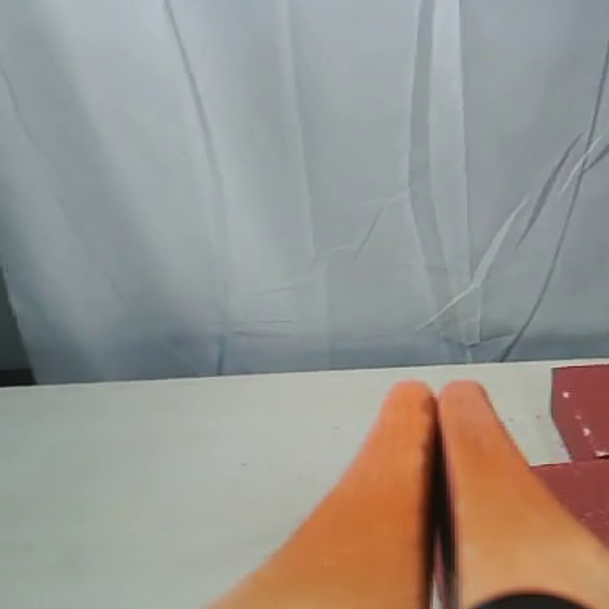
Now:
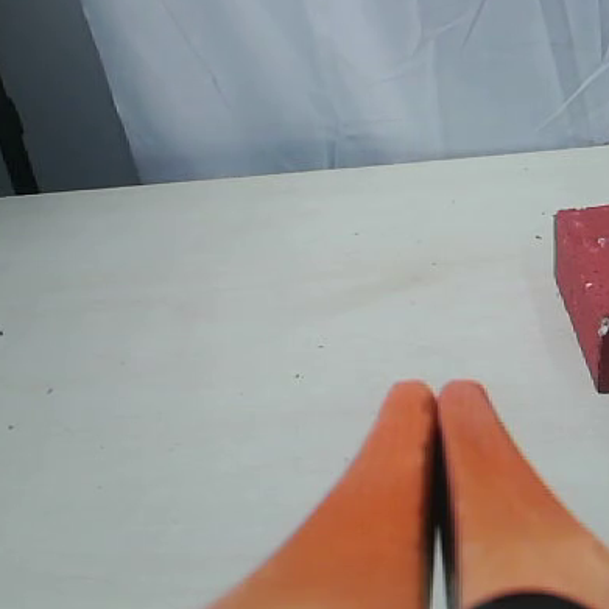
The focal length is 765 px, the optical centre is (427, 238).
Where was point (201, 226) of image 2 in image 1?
[89, 446]
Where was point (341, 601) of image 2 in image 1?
on the gripper
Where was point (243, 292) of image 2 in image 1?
[129, 537]
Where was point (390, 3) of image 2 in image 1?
[289, 229]
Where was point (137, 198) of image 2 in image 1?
[23, 403]
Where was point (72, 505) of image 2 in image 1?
out of view
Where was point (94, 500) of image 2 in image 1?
out of view
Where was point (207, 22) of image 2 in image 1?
[111, 233]
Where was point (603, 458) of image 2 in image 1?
out of view
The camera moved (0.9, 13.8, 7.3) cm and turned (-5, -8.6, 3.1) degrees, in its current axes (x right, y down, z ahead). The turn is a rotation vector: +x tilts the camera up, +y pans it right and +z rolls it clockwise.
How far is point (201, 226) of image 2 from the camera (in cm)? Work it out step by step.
Same point in image 1: (89, 446)
Lens distortion: small
With the camera's turn undone = (89, 446) rotated by (5, 8.6, -3.1) degrees = (233, 381)
Disparity in y = 381 - 226 = 155 px
Pixels from centre = 381 - 238 = 143 px
Depth = (focal length * move down - pixels from centre * move ahead) / disparity = (765 * 13.8 - 143 * 7.3) / 155 = (10557 - 1043.9) / 155 = 9513.1 / 155 = 61.4 cm
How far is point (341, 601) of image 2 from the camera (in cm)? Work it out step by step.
Same point in image 1: it moves with the camera, so can't triangulate
Depth ≈ 6.4 cm
